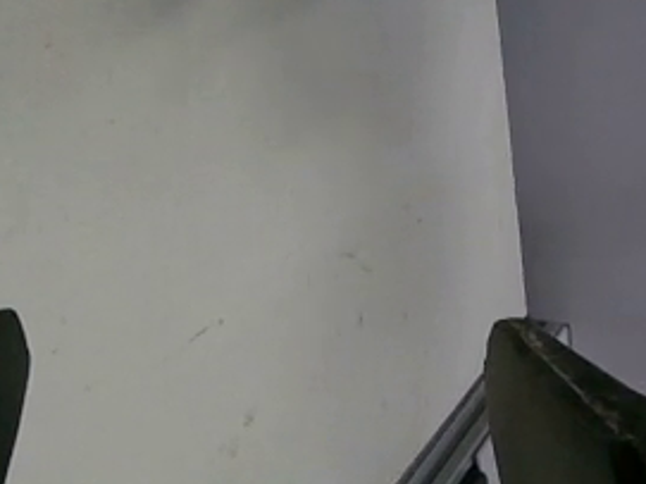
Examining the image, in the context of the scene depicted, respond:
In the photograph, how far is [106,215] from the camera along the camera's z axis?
321mm

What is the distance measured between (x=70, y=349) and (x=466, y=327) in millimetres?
343

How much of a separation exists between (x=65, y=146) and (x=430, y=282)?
0.965ft

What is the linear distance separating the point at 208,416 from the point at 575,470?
0.286m

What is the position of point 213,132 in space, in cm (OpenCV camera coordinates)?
(-4.4, -4.4, 37.0)

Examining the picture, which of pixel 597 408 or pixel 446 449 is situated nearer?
pixel 597 408

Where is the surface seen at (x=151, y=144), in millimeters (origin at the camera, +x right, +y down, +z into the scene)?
(-63, -36, 339)

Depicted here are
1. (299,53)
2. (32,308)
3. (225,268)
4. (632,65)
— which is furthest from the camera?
(632,65)

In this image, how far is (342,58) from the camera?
1.491 ft

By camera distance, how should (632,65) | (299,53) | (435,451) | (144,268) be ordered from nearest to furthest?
1. (144,268)
2. (299,53)
3. (435,451)
4. (632,65)

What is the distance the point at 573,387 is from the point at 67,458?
0.238 metres

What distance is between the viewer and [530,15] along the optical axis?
66.4 cm

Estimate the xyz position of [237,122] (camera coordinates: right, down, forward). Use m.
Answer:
(-0.035, -0.049, 0.384)

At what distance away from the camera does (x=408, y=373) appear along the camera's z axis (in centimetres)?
53.2

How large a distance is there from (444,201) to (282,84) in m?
0.184

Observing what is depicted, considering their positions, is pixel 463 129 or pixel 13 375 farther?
pixel 463 129

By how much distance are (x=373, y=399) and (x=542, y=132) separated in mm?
288

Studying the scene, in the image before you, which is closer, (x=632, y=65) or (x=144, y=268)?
(x=144, y=268)

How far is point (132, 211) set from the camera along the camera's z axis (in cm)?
33.2

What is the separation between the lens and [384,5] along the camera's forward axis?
1.606 ft

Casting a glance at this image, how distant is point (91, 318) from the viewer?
317 millimetres

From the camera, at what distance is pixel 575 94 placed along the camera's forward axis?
67.1cm

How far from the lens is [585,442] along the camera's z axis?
0.099 meters
